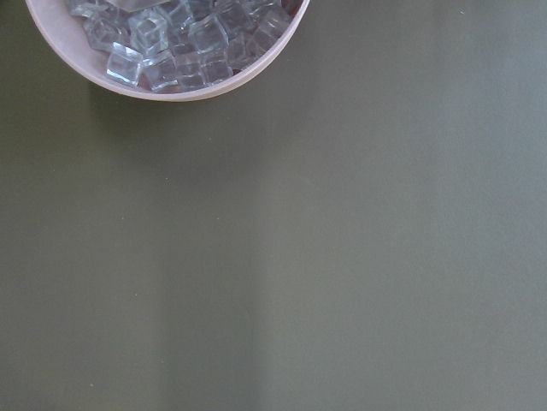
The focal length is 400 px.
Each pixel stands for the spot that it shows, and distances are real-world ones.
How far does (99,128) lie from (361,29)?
0.793ft

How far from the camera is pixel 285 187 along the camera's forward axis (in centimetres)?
33.9

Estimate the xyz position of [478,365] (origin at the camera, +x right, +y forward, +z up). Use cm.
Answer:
(17.1, 33.1, -13.5)

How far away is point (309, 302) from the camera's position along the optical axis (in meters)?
0.341

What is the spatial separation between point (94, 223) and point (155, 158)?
0.264 ft

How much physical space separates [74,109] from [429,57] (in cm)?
31.0

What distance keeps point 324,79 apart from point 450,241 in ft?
0.565

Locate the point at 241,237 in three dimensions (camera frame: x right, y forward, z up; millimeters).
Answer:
(-29, 344, -29)

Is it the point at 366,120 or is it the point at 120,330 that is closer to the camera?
the point at 366,120

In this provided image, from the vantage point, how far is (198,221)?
0.347 meters

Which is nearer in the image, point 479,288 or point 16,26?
point 479,288

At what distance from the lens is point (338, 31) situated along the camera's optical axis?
33.1 cm

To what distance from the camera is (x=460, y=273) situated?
0.329 metres

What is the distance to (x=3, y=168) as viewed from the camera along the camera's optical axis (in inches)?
14.21

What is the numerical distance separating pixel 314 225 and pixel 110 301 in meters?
0.196

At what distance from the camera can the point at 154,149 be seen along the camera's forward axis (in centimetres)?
34.8

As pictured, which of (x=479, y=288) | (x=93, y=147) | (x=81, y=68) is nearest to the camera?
(x=81, y=68)

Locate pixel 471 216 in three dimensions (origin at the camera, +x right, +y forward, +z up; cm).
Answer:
(16.3, 32.7, -1.0)

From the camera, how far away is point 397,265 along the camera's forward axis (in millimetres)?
334

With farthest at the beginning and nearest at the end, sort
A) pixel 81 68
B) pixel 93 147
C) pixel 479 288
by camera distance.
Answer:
pixel 93 147, pixel 479 288, pixel 81 68

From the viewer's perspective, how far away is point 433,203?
32.9 cm

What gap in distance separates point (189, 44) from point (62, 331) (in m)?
0.278

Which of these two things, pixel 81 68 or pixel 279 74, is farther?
pixel 279 74
